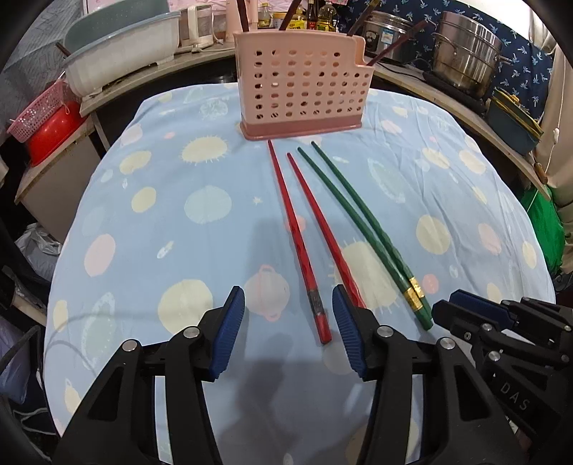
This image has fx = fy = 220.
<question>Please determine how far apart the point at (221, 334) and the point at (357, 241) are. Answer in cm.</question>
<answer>The Euclidean distance from the point at (221, 334) to the point at (357, 241) measures 14.3 centimetres.</answer>
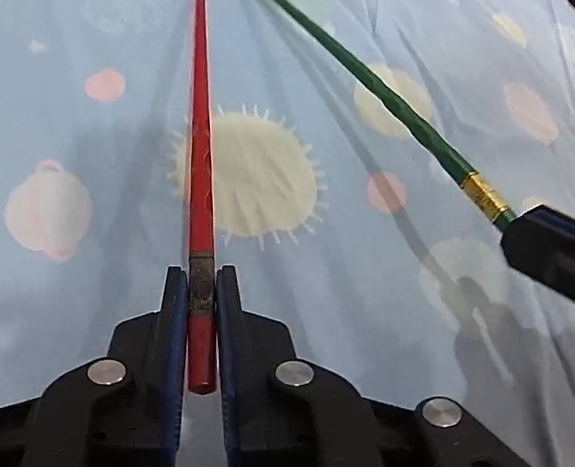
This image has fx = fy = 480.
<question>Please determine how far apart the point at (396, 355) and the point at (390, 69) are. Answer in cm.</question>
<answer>The Euclidean distance from the point at (396, 355) to the point at (390, 69) measures 15.6 centimetres.</answer>
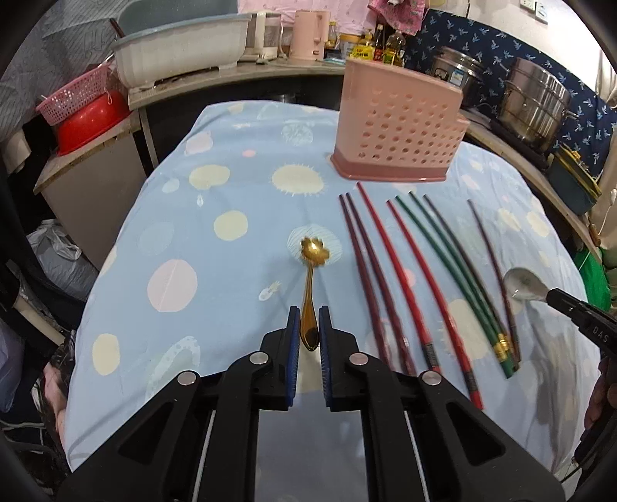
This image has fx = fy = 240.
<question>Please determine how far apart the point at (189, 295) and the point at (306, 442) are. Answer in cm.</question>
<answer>The Euclidean distance from the point at (189, 295) to the point at (306, 442) measures 13.5 centimetres.</answer>
